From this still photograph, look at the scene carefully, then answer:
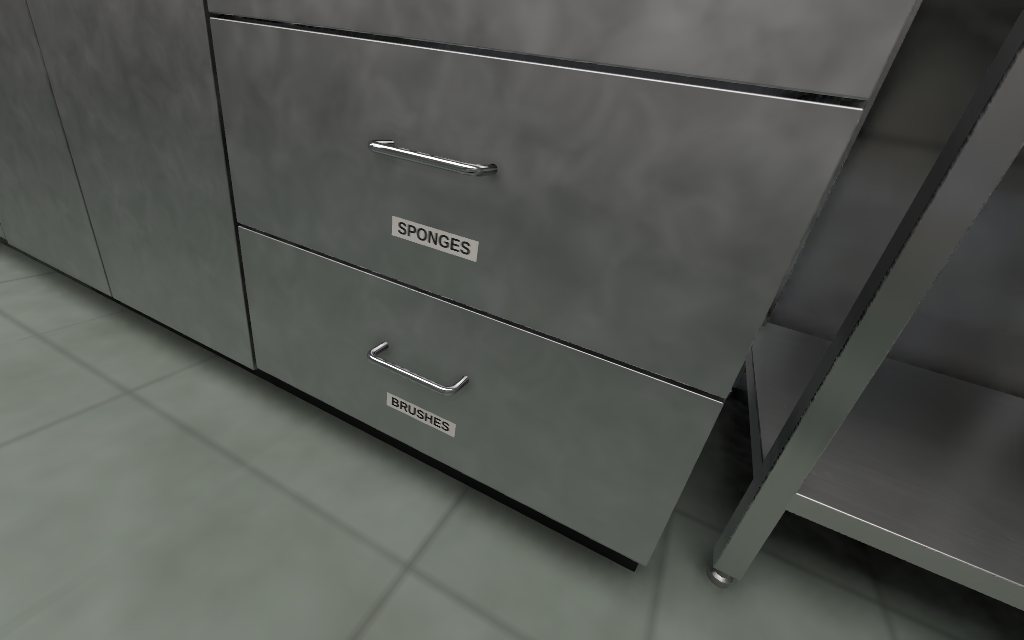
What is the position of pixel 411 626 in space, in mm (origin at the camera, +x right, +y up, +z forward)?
(-116, -354, 492)

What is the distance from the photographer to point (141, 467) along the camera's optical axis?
61.9 cm

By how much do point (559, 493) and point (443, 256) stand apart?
309 mm

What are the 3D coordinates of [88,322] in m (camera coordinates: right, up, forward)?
(-0.899, -0.005, 0.904)

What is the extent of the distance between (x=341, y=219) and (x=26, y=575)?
0.530 meters

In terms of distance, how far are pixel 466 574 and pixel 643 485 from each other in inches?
10.72

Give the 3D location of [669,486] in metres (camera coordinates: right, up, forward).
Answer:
(0.163, -0.172, 0.440)

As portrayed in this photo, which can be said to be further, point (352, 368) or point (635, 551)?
point (352, 368)

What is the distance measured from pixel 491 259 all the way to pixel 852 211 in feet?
2.760

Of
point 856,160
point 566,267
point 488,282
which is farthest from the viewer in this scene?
point 856,160

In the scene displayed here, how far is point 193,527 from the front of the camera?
0.554 metres

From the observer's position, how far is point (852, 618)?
0.584m

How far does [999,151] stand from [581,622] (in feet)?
2.019

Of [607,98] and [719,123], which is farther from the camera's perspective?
[607,98]

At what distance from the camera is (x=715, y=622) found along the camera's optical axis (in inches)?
21.67

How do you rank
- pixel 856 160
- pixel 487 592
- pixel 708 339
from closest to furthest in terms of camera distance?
pixel 708 339
pixel 487 592
pixel 856 160

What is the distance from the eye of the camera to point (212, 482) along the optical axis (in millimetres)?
615

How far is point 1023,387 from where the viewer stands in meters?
0.843

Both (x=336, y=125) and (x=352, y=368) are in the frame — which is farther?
(x=352, y=368)

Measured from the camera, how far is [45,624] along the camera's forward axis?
0.441 meters

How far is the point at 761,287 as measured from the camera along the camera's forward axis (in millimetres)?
339

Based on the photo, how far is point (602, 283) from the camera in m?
0.394

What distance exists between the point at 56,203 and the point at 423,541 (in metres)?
0.918
